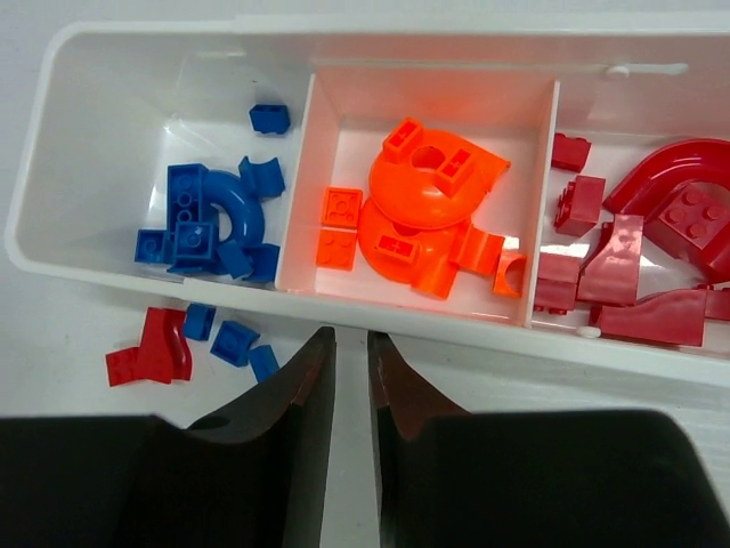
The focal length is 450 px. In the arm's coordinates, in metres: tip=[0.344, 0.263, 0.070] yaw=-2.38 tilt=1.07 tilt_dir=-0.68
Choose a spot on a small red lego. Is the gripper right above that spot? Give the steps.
Small red lego: at (665, 319)
Where the gripper would land: (351, 335)
Gap right in the image: about 0.103 m
Gap up in the image: about 0.004 m
Image right, in the arm's axes = (cos(yaw), sin(yaw)) = (cos(-2.38), sin(-2.38)) = (-0.724, -0.690)
Image up, in the arm's axes = (-sin(yaw), cos(yaw)) = (0.690, -0.724)
Move = gap right * image right + gap up * image up = 0.103 * (-0.724, -0.690) + 0.004 * (0.690, -0.724) = (-0.072, -0.074) m
New position = tip + move = (0.344, 0.263) + (-0.072, -0.074) = (0.272, 0.189) m
Length of the move = sqrt((-0.072)^2 + (-0.074)^2) = 0.103 m
Lined up (within 0.02 m)? 0.103 >= 0.02, so no
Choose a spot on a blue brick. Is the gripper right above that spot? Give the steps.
Blue brick: at (234, 339)
Where the gripper would land: (351, 335)
Gap right in the image: about -0.064 m
Gap up in the image: about 0.001 m
Image right, in the arm's axes = (cos(yaw), sin(yaw)) = (cos(-2.38), sin(-2.38)) = (-0.724, -0.690)
Image up, in the arm's axes = (-sin(yaw), cos(yaw)) = (0.690, -0.724)
Move = gap right * image right + gap up * image up = -0.064 * (-0.724, -0.690) + 0.001 * (0.690, -0.724) = (0.047, 0.043) m
New position = tip + move = (0.344, 0.263) + (0.047, 0.043) = (0.391, 0.306) m
Length of the move = sqrt(0.047^2 + 0.043^2) = 0.064 m
Lined up (within 0.02 m)? 0.064 >= 0.02, so no
